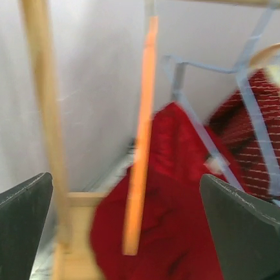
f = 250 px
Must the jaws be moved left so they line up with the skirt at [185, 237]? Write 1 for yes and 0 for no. 0
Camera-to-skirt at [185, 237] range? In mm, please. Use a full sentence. From the lens, the skirt at [185, 237] is about 430 millimeters away.
